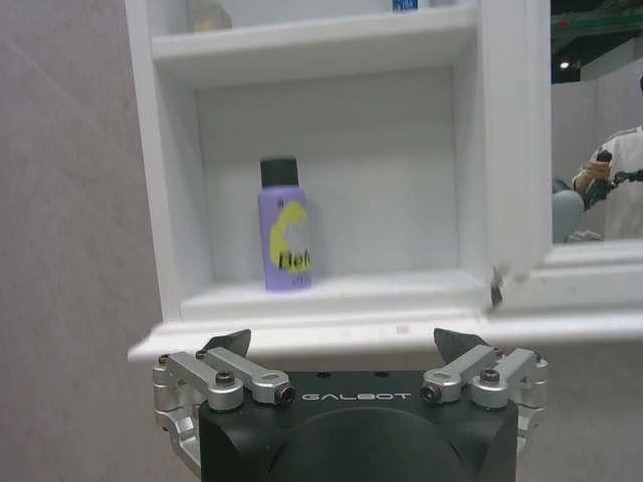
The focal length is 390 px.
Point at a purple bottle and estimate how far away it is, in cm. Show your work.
Pixel: (282, 198)
Edges: (277, 158), (290, 289)
Apparent span = √((290 - 277)² + (289 - 158)²) = 132 px
Real span ≈ 12.0 cm
Distance = focal length · real span / apparent span = 390 · 12.0 / 132 = 35.5 cm
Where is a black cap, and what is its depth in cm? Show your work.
Pixel: (277, 170)
Edges: (261, 173), (297, 170)
Apparent span = √((297 - 261)² + (173 - 170)²) = 36 px
Real span ≈ 3.2 cm
Distance = focal length · real span / apparent span = 390 · 3.2 / 36 = 34.7 cm
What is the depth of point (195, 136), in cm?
40.3
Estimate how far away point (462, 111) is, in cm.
36.7
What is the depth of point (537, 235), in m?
0.298
